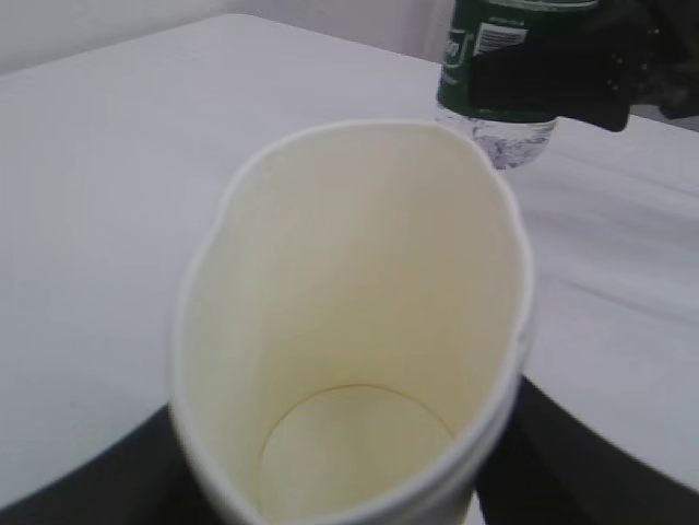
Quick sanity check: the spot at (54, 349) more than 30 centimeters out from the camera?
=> no
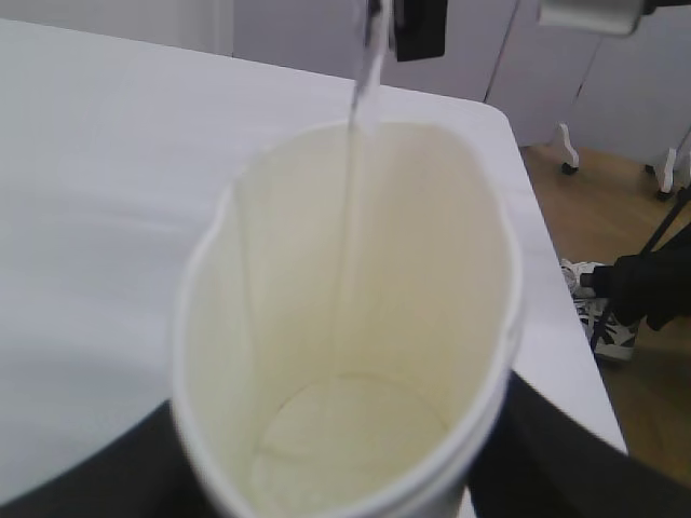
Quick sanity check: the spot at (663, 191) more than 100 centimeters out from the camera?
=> yes
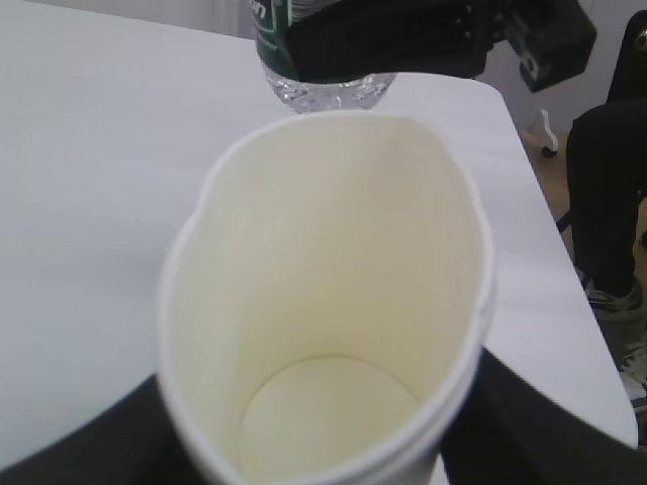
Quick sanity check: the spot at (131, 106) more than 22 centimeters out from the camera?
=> yes
